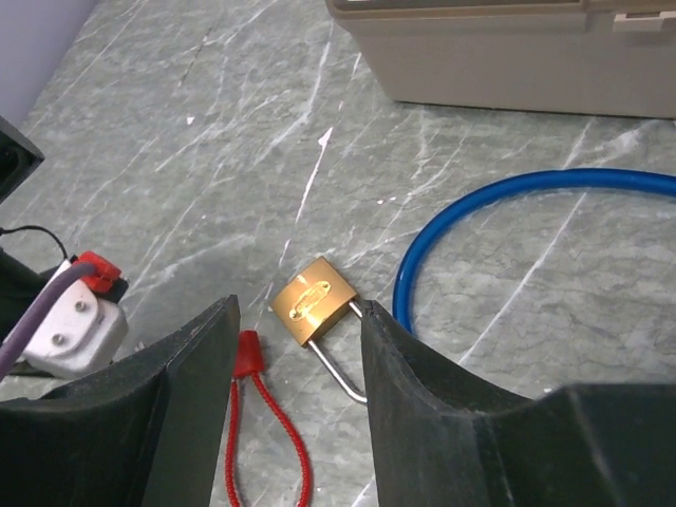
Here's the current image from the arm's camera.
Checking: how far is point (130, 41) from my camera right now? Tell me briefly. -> I'd estimate 618 mm.
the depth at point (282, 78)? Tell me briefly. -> Point (282, 78) sits about 476 mm away.
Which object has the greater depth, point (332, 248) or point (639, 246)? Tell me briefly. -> Point (332, 248), by depth.
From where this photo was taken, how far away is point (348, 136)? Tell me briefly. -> That's 413 mm.
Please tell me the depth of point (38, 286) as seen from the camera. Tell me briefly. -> 288 mm from the camera.
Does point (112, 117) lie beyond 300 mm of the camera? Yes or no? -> Yes
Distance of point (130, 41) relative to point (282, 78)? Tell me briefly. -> Best guess: 293 mm.
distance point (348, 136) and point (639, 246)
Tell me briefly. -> Best guess: 237 mm.
